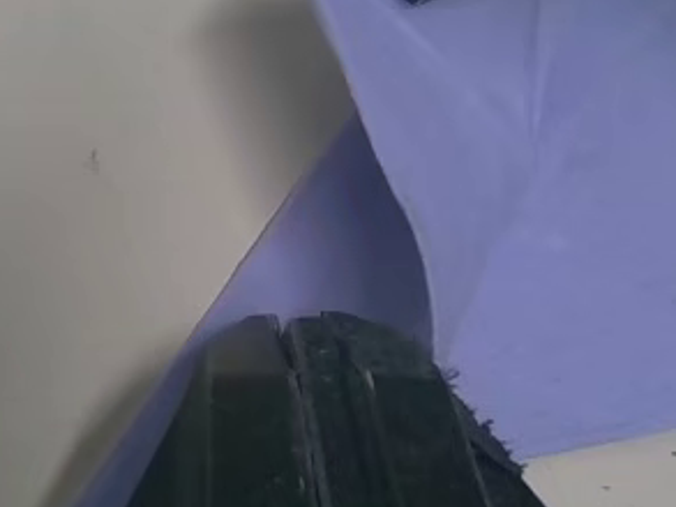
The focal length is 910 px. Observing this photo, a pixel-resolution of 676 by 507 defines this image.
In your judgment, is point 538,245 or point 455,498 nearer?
point 455,498

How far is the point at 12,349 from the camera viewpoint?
0.090 meters

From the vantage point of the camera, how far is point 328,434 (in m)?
0.068

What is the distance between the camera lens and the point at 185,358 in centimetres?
9.7

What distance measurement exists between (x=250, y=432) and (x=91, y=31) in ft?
0.210

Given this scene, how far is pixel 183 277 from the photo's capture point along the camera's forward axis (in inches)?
4.04

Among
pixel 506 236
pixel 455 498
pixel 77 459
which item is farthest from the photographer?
pixel 506 236

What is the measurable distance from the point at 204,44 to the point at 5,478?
6.1 cm

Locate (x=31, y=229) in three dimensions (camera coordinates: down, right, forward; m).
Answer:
(-0.003, -0.034, 0.096)

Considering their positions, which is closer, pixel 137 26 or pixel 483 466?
pixel 483 466

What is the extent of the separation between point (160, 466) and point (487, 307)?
0.059 meters

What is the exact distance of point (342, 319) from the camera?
0.282 ft

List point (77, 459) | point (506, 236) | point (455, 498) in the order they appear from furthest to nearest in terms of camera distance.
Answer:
point (506, 236), point (77, 459), point (455, 498)

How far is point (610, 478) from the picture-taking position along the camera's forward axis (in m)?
0.119

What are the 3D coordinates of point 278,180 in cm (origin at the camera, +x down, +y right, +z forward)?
(-0.9, -0.8, 11.4)

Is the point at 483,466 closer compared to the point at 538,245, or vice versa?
the point at 483,466

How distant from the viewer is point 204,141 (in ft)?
0.367

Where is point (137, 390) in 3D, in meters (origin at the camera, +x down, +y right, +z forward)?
(0.015, -0.021, 0.095)

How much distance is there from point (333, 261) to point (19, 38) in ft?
0.151

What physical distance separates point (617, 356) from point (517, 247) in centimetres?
1.9

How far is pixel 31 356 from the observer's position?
0.091 m

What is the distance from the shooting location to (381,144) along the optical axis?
0.103 metres
